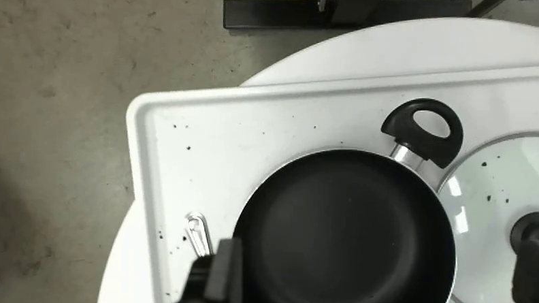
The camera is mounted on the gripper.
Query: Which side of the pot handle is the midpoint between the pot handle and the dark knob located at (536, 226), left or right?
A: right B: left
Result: A
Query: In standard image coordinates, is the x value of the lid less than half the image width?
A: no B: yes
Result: A
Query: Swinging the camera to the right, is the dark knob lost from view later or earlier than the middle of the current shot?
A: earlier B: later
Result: B
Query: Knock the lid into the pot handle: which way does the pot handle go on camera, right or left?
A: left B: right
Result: A
